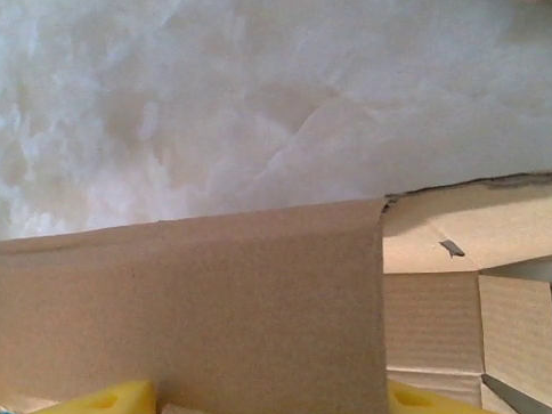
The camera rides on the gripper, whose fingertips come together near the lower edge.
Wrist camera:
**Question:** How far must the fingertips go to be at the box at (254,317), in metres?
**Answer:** 0.023m

